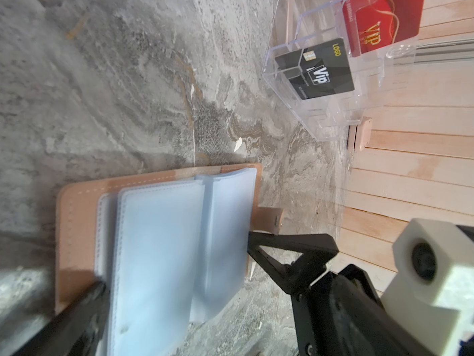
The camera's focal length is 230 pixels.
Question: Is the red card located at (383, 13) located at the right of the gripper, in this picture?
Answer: yep

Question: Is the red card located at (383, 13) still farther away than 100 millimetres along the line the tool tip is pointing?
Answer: yep

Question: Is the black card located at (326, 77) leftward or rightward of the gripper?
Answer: right

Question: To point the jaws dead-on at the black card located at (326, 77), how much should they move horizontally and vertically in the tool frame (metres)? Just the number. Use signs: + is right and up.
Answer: 0.103, 0.057

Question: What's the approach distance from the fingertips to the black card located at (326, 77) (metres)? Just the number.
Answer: 0.163

